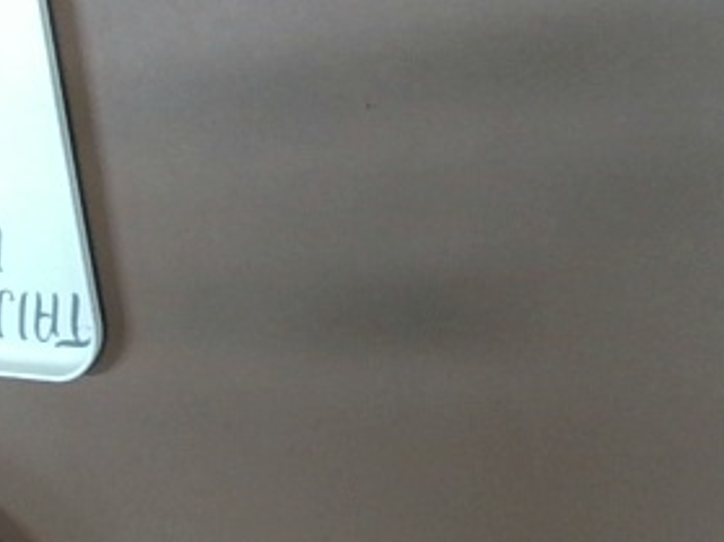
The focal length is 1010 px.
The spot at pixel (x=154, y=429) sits 21 inches from the camera.
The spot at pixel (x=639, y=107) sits 15 inches from the camera.
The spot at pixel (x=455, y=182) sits 17 inches from the camera.
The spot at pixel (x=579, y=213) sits 16 inches from the camera.
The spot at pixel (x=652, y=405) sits 17 inches from the camera.
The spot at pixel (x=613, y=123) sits 16 inches from the camera.
